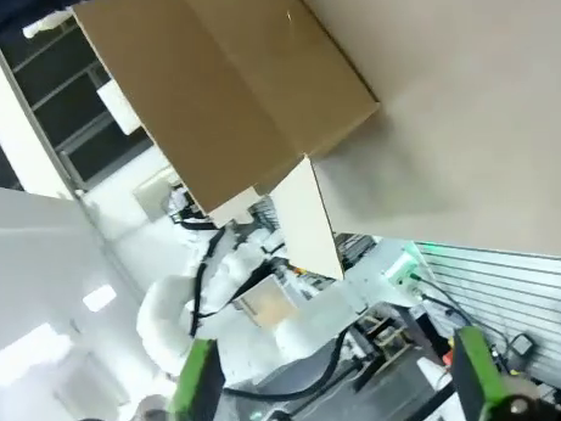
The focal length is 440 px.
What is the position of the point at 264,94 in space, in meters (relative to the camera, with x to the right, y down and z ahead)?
(-0.017, -0.115, 0.425)

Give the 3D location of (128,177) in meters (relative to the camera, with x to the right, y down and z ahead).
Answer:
(-1.950, -0.430, 5.394)

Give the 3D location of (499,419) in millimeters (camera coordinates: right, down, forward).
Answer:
(51, 49, 86)

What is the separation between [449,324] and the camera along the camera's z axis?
3.490 feet

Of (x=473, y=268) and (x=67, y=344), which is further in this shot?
(x=67, y=344)

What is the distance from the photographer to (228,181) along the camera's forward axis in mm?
387

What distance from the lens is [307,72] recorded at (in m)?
0.438

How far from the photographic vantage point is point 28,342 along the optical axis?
2.485 metres

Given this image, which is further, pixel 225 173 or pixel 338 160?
pixel 338 160

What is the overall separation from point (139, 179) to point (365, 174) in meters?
5.196

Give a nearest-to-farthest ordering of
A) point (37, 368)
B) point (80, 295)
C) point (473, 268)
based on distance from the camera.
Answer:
point (473, 268) < point (37, 368) < point (80, 295)

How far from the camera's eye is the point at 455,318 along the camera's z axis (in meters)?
1.005

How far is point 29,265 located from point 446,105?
358.3 centimetres

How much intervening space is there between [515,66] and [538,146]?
0.065 m

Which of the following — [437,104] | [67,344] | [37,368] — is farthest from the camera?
[67,344]

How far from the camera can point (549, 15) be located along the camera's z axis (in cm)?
20.2

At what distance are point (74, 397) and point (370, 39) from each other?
294.6 cm

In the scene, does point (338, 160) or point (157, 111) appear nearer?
point (157, 111)

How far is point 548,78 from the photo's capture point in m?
0.234

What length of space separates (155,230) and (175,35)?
5309mm

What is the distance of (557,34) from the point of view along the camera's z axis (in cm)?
20.5

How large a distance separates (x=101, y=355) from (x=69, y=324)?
37.1cm

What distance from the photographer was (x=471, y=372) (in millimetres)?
112
